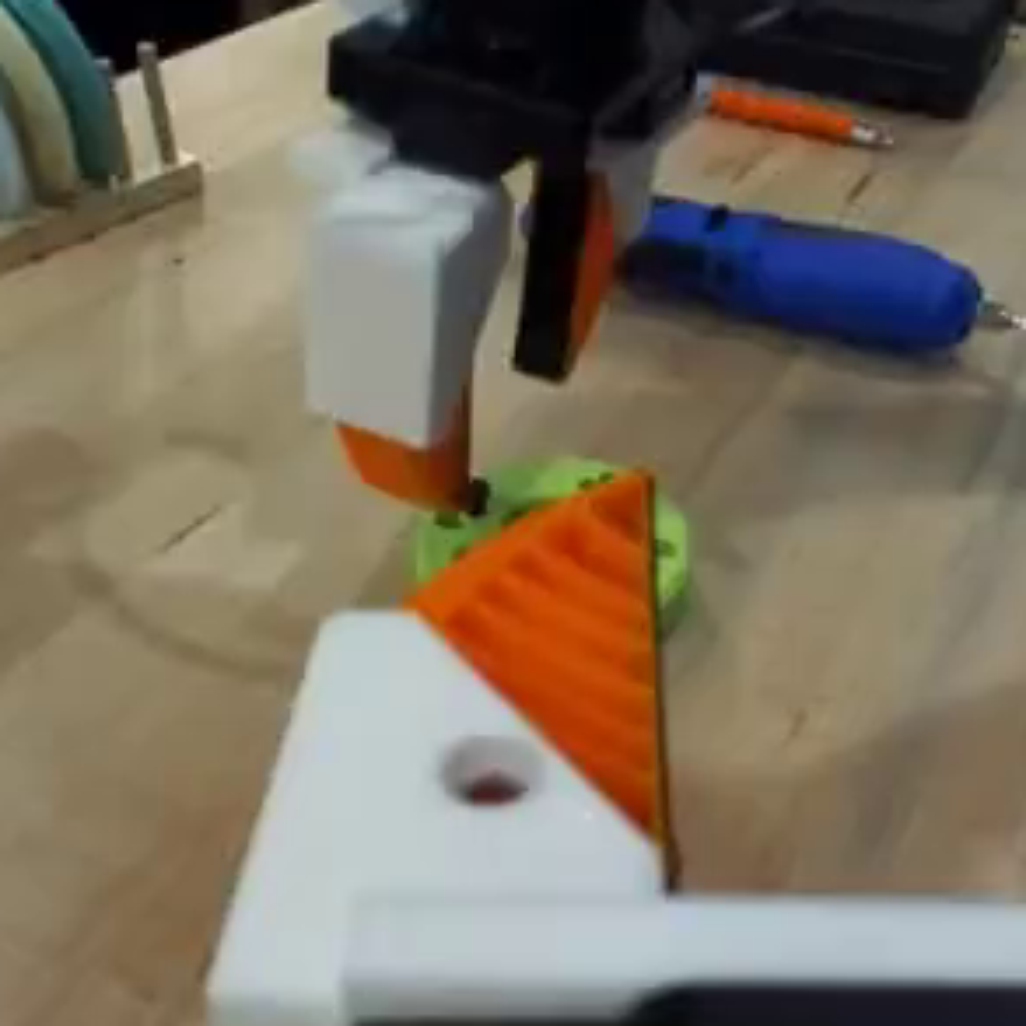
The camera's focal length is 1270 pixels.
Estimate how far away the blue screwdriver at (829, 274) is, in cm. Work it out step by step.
Actual span ≈ 4.4 cm
Opposite edges: (815, 332), (840, 230)
Span in the image = √((840 - 815)² + (332 - 230)²) = 105 px
Depth = focal length × actual span / span in the image = 1270 × 4.4 / 105 = 53.2 cm
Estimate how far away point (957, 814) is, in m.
0.356
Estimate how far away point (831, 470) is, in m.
0.480
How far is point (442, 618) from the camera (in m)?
0.159
